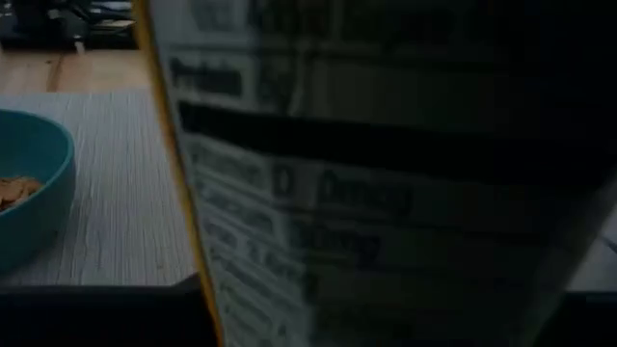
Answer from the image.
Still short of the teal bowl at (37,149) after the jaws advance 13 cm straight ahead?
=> Yes
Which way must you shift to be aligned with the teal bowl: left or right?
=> Left
